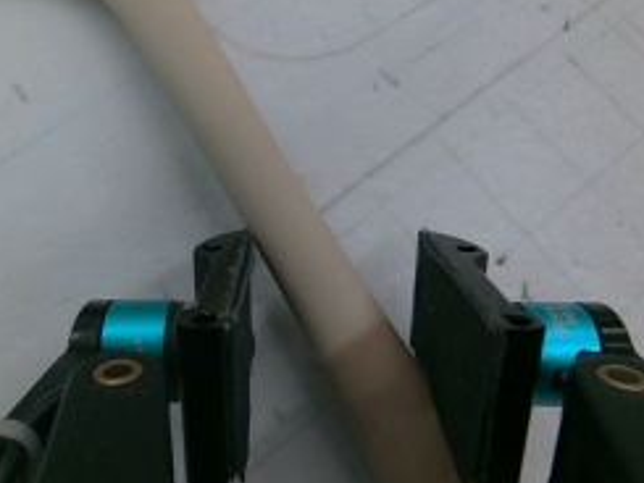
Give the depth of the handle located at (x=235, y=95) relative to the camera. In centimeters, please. Approximately 12 cm.
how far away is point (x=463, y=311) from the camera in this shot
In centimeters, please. Approximately 8 cm.
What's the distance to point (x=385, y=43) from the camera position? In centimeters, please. Approximately 14 cm.
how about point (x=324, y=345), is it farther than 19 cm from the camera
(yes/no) No.
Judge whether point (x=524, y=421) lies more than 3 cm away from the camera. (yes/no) Yes.
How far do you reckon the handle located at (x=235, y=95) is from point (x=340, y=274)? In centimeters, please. Approximately 5 cm.
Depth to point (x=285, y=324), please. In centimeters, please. Approximately 11 cm.
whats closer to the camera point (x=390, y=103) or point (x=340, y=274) Point (x=340, y=274).
